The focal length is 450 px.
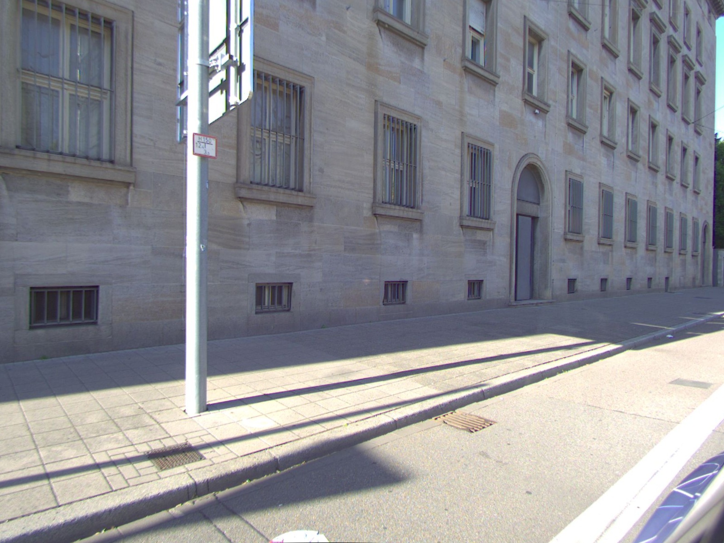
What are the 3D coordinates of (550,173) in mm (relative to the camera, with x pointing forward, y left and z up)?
(15721, -6339, 3191)

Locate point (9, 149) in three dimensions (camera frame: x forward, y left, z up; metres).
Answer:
(5.15, 4.30, 1.43)

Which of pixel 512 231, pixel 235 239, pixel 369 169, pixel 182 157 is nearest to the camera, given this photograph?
pixel 182 157

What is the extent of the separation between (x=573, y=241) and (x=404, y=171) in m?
9.72

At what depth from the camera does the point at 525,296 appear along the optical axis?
50.2 feet

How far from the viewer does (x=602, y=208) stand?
19249mm

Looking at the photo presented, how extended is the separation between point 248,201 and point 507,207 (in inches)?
349

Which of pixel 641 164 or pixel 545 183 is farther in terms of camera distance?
pixel 641 164

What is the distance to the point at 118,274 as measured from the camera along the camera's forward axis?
6.19m

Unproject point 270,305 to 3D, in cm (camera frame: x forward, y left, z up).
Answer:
(806, 166, -59)

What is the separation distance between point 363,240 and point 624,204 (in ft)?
54.5

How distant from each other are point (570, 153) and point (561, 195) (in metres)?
1.68

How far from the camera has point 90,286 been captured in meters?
6.01

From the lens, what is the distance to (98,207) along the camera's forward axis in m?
5.98

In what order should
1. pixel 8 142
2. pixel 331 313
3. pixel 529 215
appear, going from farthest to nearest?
pixel 529 215 > pixel 331 313 > pixel 8 142

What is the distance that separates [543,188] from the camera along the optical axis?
1596 cm

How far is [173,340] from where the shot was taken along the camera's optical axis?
22.1 ft

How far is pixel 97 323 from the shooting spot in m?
6.05

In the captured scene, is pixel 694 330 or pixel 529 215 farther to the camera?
pixel 529 215

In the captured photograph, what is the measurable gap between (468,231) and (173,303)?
8.24 meters

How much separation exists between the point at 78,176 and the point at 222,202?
84.5 inches

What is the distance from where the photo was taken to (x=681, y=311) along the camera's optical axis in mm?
15190
